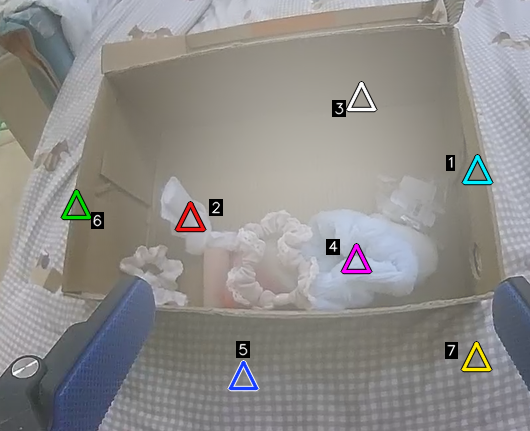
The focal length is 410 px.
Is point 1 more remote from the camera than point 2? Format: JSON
{"value": false}
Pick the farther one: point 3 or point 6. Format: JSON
{"value": "point 3"}
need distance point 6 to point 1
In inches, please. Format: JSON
{"value_in": 11}
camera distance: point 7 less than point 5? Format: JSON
{"value": true}
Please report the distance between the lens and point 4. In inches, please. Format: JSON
{"value_in": 10}
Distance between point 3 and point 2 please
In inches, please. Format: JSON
{"value_in": 7}
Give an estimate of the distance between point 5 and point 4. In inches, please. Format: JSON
{"value_in": 4}
